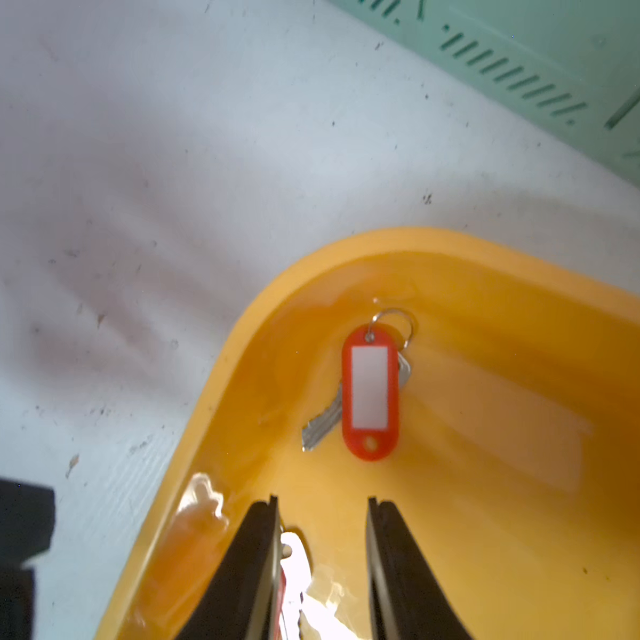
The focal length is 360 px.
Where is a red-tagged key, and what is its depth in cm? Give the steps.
Location: (369, 350)
Endpoints: (343, 392), (398, 392)
Span in pixels = 398 − 343 = 55 px
True span ≈ 2.1 cm
Depth = focal length × true span / span in pixels = 360 × 2.1 / 55 = 13.7 cm
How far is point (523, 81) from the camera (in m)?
0.134
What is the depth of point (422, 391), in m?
0.141
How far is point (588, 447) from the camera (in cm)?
13.0
